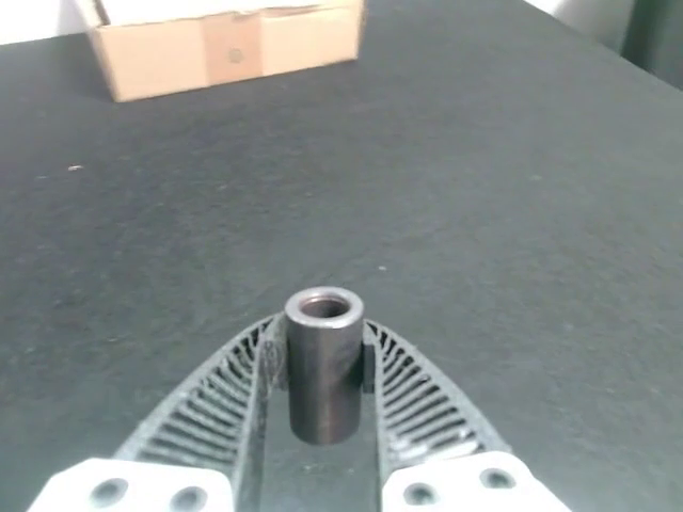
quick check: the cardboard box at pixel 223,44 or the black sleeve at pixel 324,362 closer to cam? the black sleeve
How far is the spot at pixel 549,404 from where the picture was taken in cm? roughly 21.5 cm
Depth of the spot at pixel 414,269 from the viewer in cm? roughly 25.9 cm
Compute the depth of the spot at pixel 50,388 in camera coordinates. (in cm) roughly 20.3 cm
